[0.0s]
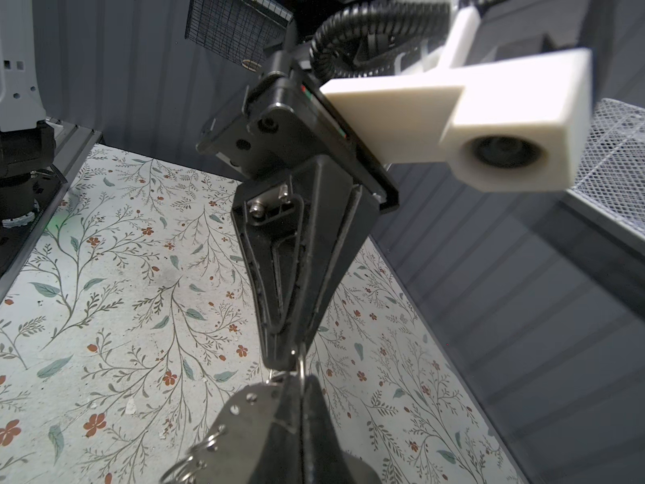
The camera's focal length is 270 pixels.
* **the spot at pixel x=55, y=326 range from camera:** 29.0cm
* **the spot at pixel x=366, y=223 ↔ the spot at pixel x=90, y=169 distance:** 59.6cm
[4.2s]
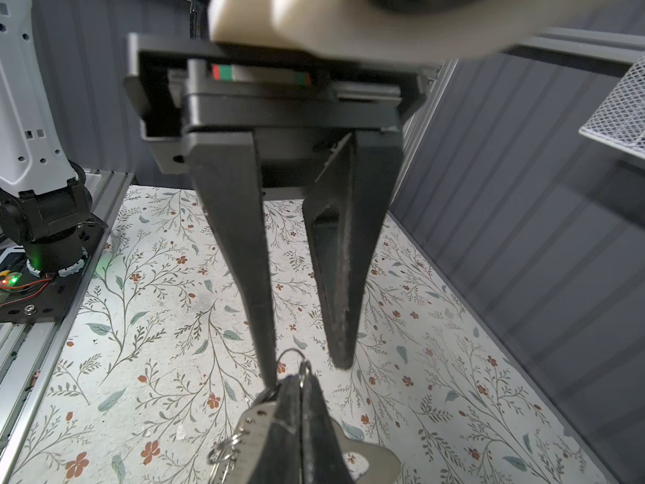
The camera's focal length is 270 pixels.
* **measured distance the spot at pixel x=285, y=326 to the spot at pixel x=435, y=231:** 51.0cm
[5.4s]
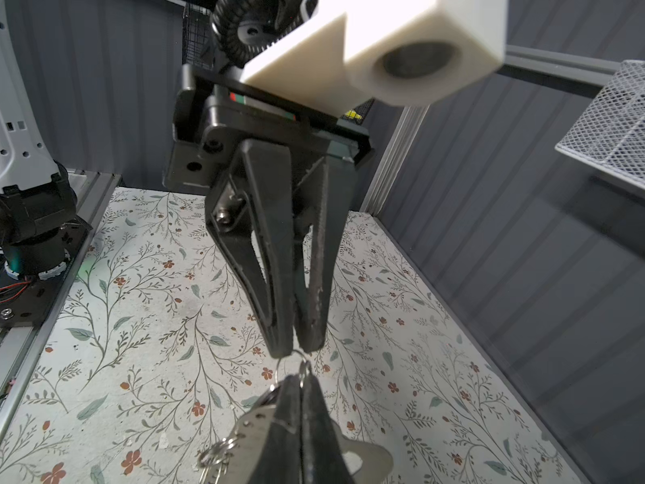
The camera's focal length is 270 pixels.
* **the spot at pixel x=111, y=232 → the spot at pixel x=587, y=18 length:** 89.7cm
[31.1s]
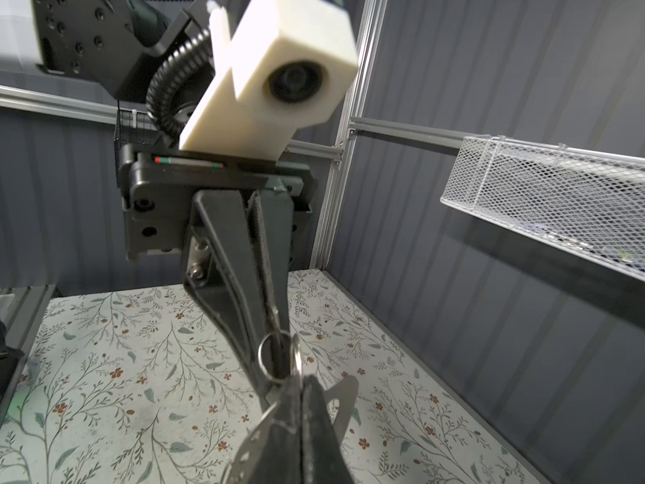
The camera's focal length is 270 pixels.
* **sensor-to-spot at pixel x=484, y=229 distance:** 56.1cm
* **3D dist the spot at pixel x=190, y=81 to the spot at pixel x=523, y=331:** 61.6cm
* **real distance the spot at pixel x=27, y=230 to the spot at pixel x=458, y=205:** 85.8cm
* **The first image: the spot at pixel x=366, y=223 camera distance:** 13.1cm
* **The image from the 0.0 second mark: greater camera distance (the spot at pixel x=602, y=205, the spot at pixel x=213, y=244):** the spot at pixel x=213, y=244
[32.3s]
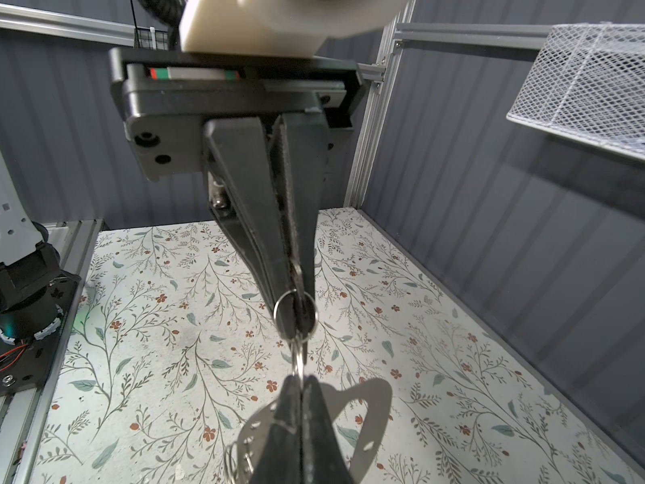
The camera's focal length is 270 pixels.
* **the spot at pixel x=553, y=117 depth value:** 36.9cm
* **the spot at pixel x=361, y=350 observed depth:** 47.6cm
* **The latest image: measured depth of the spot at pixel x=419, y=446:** 37.6cm
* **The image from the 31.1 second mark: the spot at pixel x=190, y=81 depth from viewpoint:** 12.4cm
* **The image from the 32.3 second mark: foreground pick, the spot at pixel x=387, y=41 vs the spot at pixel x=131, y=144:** the spot at pixel x=131, y=144
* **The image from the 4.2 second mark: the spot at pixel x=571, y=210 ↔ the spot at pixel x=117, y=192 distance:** 88.0cm
